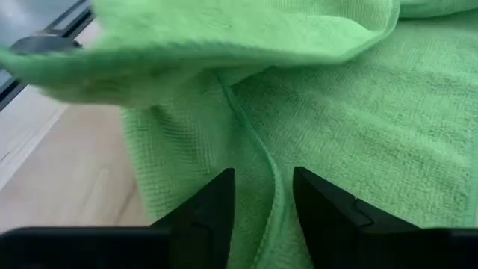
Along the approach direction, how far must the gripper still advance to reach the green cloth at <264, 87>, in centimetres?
5.6 cm more.

